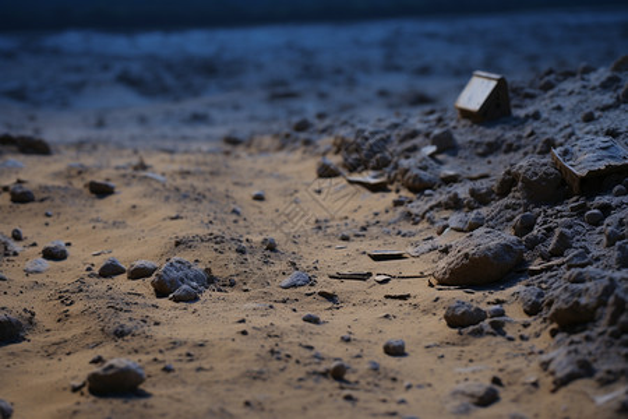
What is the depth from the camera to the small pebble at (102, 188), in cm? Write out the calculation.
Edge pixels: (87, 187), (115, 189)
Real size across the line of sight ≈ 24.4 cm
Size in pixels = √((115 − 87)² + (189 − 187)²) = 28 px
Focal length ≈ 700 px
Distance from the camera = focal length × real size / size in pixels = 700 × 24.4 / 28 = 610.0 cm
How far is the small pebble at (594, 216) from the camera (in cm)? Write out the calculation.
Edge pixels: (584, 216), (603, 216)
Real size across the line of sight ≈ 10.7 cm
Size in pixels = 603 − 584 = 19 px
Distance from the camera = focal length × real size / size in pixels = 700 × 10.7 / 19 = 394.2 cm
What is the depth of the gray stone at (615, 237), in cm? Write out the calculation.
Edge pixels: (604, 236), (625, 236)
Real size across the line of sight ≈ 10.5 cm
Size in pixels = 625 − 604 = 21 px
Distance from the camera = focal length × real size / size in pixels = 700 × 10.5 / 21 = 350.0 cm
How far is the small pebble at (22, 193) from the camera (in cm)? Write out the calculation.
Edge pixels: (9, 194), (34, 194)
Real size across the line of sight ≈ 20.2 cm
Size in pixels = 34 − 9 = 25 px
Distance from the camera = focal length × real size / size in pixels = 700 × 20.2 / 25 = 565.6 cm
